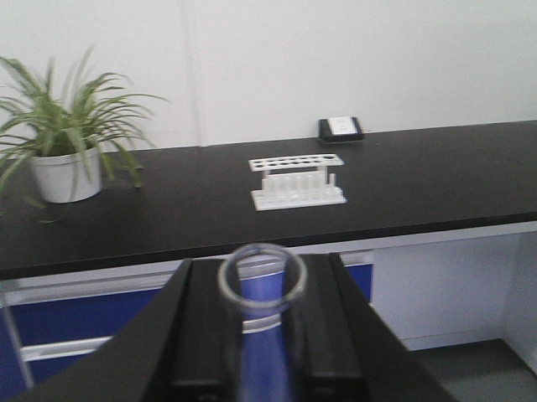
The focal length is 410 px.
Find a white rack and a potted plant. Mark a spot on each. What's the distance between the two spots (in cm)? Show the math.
White rack: pixel (297, 188), depth: about 102.2 cm
Potted plant: pixel (73, 127), depth: about 94.4 cm
Gap in the image plane: about 53.4 cm
Depth gap = 102.2 - 94.4 = 7.8 cm
Distance = sqrt(gap in the image plane^2 + depth gap^2) = sqrt(53.4^2 + 7.8^2) = 54.0 cm
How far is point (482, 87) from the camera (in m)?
1.594
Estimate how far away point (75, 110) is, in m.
1.044
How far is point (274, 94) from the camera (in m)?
1.470
